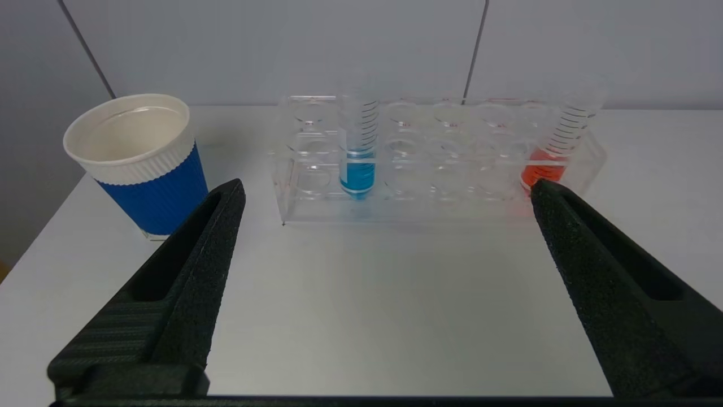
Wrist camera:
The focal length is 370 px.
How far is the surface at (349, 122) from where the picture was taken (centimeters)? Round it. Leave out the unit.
24
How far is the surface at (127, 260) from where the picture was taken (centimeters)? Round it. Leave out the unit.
30
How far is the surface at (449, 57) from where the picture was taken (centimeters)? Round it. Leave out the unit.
40
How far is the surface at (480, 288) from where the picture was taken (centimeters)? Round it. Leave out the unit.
28
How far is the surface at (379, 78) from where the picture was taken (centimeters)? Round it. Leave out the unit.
41
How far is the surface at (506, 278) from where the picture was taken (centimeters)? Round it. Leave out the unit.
29
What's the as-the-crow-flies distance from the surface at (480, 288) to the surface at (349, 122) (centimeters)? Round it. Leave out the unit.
16
